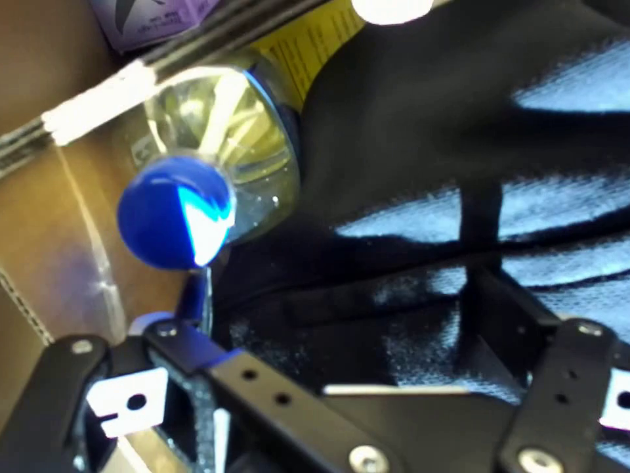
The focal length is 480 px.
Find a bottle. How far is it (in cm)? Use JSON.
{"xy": [213, 189], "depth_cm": 13.2}
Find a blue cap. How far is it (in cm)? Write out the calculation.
Position in the image: (175, 217)
Endpoints: (151, 264), (200, 161)
Size in the image = sqrt((200 - 151)^2 + (264 - 161)^2) = 114 px
Real size: about 3.2 cm
Distance from the camera = focal length * real size / size in the image = 480 * 3.2 / 114 = 13.5 cm
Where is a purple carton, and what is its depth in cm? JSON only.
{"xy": [140, 22], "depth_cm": 27.6}
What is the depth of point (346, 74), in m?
0.212
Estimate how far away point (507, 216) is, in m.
0.143
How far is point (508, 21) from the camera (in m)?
0.163
